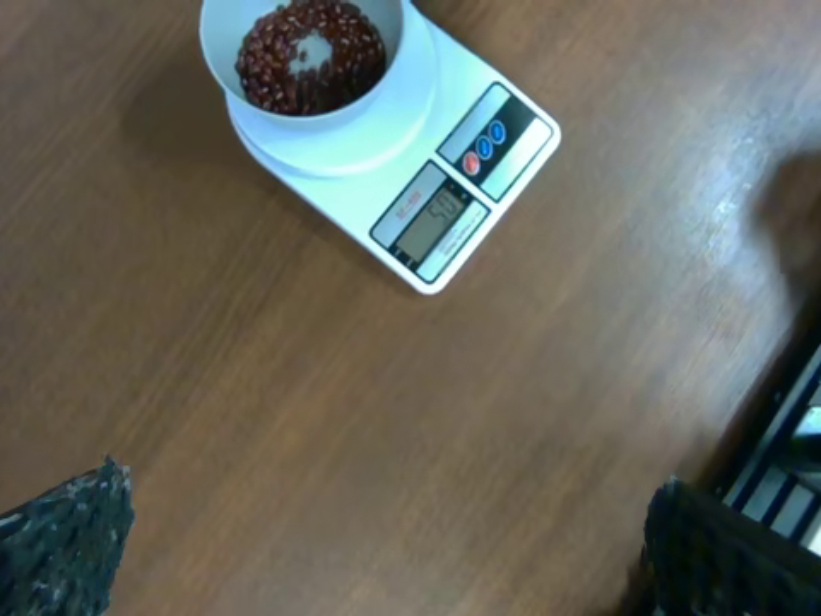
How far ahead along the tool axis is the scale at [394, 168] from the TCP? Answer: Approximately 30.9cm.
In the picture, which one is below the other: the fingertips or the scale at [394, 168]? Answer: The fingertips.
